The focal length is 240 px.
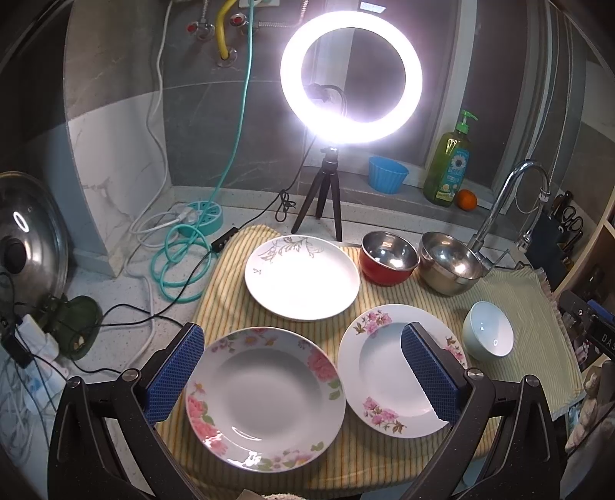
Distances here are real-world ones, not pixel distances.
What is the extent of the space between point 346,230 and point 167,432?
0.54 meters

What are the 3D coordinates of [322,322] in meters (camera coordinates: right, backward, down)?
(0.028, -0.331, 0.096)

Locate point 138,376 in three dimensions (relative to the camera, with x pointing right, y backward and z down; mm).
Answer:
(-58, -61, 43)

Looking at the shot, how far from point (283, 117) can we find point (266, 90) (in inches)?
2.89

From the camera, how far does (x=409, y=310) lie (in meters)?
0.33

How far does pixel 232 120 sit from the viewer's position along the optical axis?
45.7 centimetres

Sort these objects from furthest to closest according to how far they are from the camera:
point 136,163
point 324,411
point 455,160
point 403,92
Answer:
point 455,160 > point 136,163 > point 403,92 > point 324,411

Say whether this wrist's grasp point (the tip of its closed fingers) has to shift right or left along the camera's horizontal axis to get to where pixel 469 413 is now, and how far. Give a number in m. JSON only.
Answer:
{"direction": "right", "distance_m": 0.049}

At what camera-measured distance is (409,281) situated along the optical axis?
0.41 metres

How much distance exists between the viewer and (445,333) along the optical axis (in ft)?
0.99

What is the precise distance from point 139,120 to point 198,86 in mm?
151

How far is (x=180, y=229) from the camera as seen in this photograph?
473 mm

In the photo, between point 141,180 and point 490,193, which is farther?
point 490,193

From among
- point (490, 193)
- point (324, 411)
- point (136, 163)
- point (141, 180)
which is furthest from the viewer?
point (490, 193)

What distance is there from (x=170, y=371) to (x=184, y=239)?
0.45 metres

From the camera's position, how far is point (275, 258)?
0.41m

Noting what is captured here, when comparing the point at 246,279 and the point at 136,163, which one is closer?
the point at 246,279

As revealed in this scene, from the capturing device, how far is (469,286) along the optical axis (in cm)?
34.3

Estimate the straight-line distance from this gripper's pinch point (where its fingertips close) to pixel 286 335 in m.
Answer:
0.16

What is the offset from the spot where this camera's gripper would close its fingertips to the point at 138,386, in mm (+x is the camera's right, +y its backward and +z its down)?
(-56, 74, 10)

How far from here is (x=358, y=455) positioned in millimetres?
195

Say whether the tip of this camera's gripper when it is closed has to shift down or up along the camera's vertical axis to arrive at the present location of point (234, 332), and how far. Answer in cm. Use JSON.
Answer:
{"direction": "down", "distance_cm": 5.9}

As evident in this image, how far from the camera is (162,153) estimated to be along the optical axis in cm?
48.1

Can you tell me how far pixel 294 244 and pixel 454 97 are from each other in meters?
0.61

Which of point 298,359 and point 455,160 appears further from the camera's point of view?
point 455,160

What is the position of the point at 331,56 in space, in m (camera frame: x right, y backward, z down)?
(0.070, -0.423, -0.486)

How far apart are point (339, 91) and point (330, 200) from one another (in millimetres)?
277
